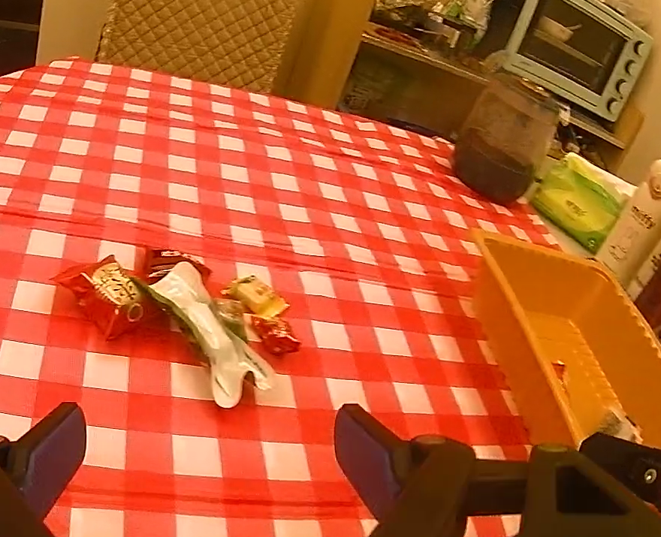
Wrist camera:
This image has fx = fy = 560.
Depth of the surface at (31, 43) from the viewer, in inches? It's about 94.6 in away.
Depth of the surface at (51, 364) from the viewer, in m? Approximately 0.307 m.
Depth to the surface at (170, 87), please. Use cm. The camera is 68.5 cm from the surface at (170, 87).
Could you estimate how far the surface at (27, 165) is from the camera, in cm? 44.7 cm from the camera.
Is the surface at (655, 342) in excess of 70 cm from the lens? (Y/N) N.
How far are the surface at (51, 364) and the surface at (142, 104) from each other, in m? Roughly 0.405 m.
